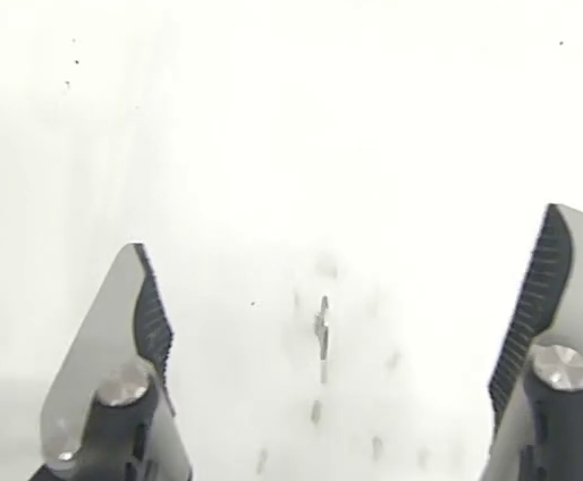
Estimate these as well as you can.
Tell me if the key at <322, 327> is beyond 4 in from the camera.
Yes
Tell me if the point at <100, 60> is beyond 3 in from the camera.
Yes
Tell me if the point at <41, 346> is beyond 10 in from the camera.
No
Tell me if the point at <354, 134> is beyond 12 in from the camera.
No
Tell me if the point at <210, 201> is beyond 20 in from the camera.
No
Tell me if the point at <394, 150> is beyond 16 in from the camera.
No
